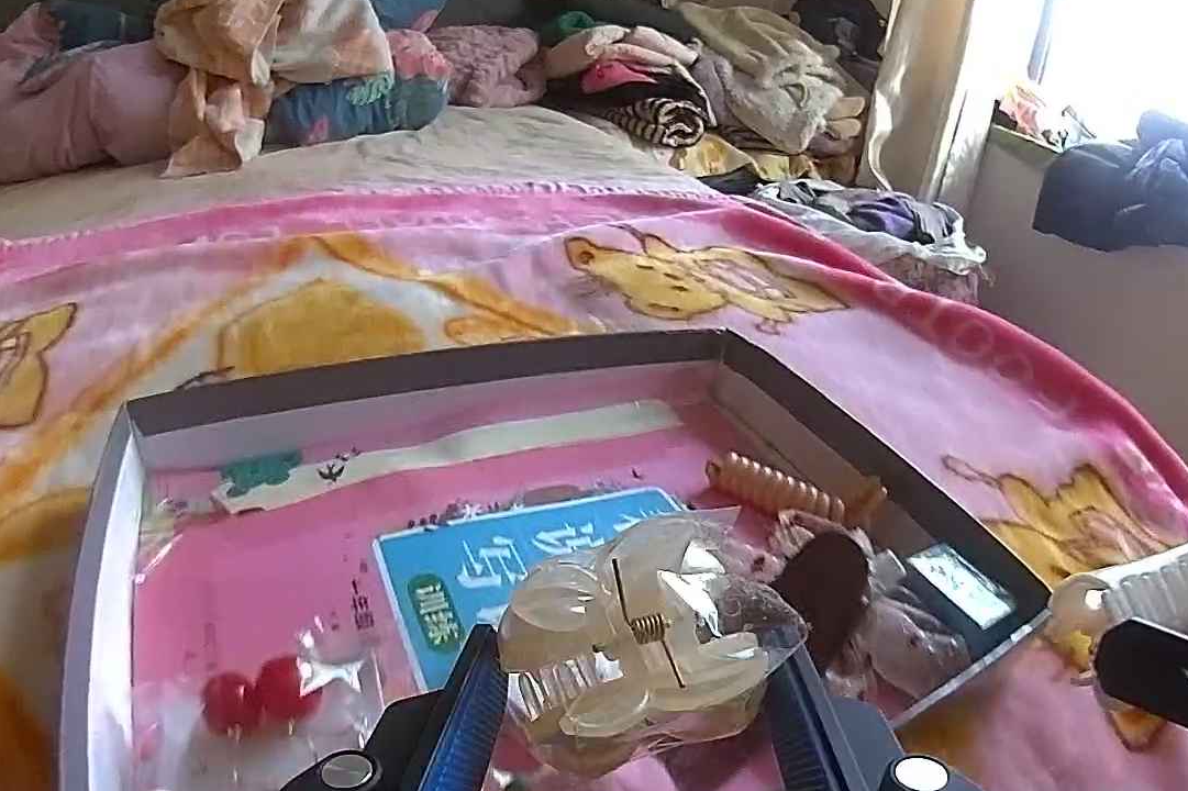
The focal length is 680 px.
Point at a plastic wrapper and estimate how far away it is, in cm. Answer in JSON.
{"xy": [640, 642], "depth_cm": 9.9}
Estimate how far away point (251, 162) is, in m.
0.80
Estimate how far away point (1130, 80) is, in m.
1.37
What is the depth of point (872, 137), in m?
1.57
